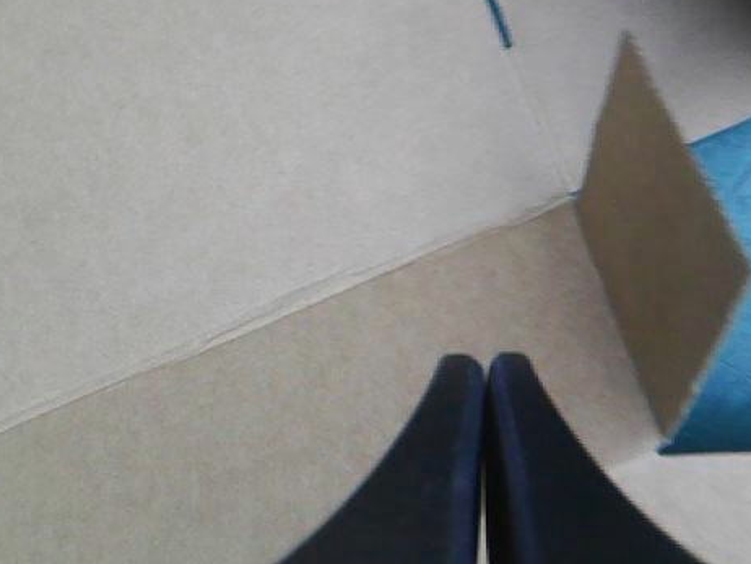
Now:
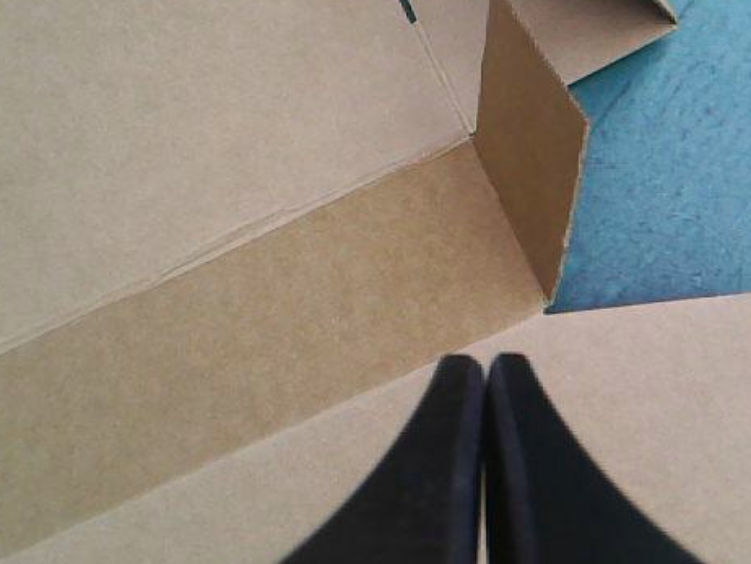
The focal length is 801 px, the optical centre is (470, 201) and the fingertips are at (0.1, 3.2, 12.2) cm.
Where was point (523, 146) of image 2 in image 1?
[647, 246]
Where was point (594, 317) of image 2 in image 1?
[720, 463]
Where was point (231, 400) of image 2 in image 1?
[276, 516]
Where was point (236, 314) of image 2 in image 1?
[286, 403]
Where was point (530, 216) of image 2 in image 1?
[647, 330]
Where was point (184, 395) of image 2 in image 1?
[224, 502]
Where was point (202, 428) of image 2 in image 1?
[243, 547]
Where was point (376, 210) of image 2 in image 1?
[451, 284]
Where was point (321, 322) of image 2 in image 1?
[381, 427]
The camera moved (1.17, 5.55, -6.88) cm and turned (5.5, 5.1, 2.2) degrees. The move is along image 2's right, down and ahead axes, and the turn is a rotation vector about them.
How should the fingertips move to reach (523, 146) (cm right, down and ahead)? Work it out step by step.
In image 1: (647, 246)
Lens distortion: small
Without the rotation = (647, 246) rotated by (-5.5, -5.1, -2.2) degrees = (578, 317)
Parallax in y = 317 - 146 = 171 px
Pixels from centre = 317 - 201 = 116 px
Depth = (focal length * move down - pixels from centre * move ahead) / parallax = (801 * 5.55 - 116 * (-6.88)) / 171 = (4445.55 - (-798.08)) / 171 = 5243.63 / 171 = 30.7 cm
Right of the camera = (x - centre x) * depth / focal length = (523 - 470) * 30.7 / 801 = 2.0 cm
Down from the camera = (y - centre y) * depth / focal length = (146 - 201) * 30.7 / 801 = -2.1 cm
From the fingertips = (right, down, depth) - fingertips = (2.0, -2.1, 30.7) - (0.1, 3.2, 12.2) = (1.9, -5.3, 18.5) cm
Between the fingers? no
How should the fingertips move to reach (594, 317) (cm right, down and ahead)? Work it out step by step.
In image 1: (720, 463)
Lens distortion: small
Without the rotation = (720, 463) rotated by (-5.5, -5.1, -2.2) degrees = (662, 535)
Parallax in y = 535 - 317 = 218 px
Pixels from centre = 535 - 201 = 334 px
Depth = (focal length * move down - pixels from centre * move ahead) / parallax = (801 * 5.55 - 334 * (-6.88)) / 218 = (4445.55 - (-2297.92)) / 218 = 6743.47 / 218 = 30.9 cm
Right of the camera = (x - centre x) * depth / focal length = (594 - 470) * 30.9 / 801 = 4.8 cm
Down from the camera = (y - centre y) * depth / focal length = (317 - 201) * 30.9 / 801 = 4.5 cm
From the fingertips = (right, down, depth) - fingertips = (4.8, 4.5, 30.9) - (0.1, 3.2, 12.2) = (4.7, 1.3, 18.7) cm
Between the fingers? no
